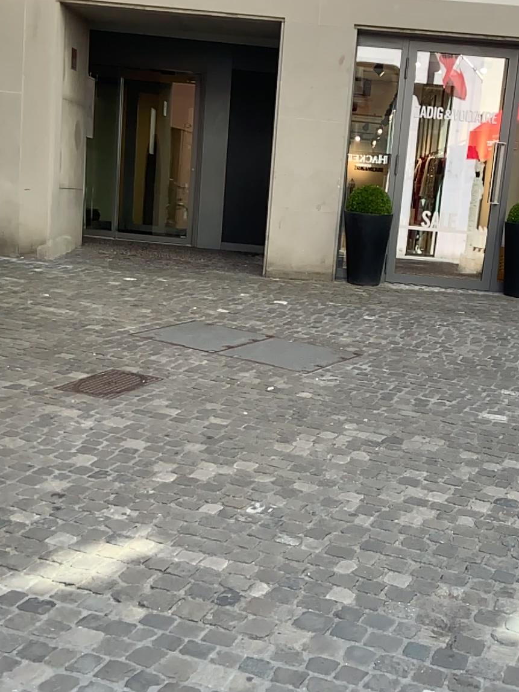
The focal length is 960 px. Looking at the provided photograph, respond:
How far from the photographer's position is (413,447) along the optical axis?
445 cm

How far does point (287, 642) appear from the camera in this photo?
2698mm

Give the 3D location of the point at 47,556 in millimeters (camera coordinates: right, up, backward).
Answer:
(-689, -687, -3171)

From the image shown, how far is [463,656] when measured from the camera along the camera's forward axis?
266cm

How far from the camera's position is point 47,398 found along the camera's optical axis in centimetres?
491

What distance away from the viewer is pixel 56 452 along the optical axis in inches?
163

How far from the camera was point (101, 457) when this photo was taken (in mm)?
4120

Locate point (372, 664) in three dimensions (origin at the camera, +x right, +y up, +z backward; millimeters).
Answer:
(310, -874, -2595)

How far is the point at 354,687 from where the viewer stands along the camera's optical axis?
97.8 inches

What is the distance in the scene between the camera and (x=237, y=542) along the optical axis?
333 cm

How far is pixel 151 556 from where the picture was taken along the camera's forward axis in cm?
320
